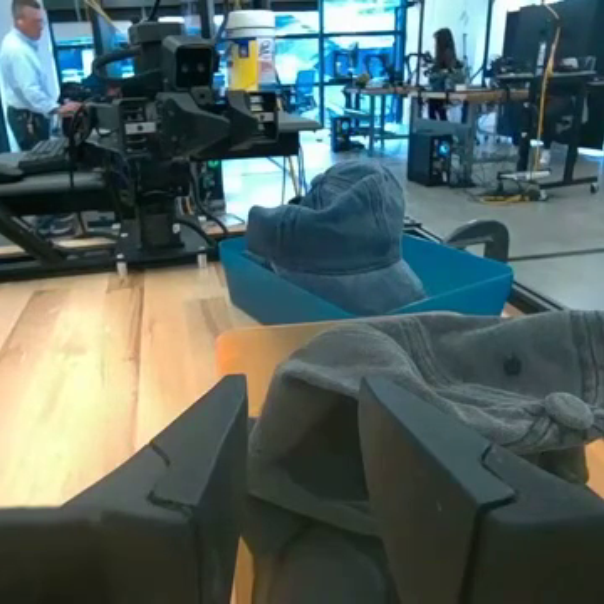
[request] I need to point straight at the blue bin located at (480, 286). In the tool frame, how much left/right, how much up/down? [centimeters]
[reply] 17.7 cm right, 9.0 cm down.
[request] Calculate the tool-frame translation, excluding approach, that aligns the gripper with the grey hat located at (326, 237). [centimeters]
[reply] 4.7 cm right, 5.4 cm down.
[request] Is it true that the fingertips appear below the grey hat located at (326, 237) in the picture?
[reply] Yes.
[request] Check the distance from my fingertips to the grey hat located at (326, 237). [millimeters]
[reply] About 374 mm.
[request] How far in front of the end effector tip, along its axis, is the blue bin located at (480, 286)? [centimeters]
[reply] About 34.0 cm.
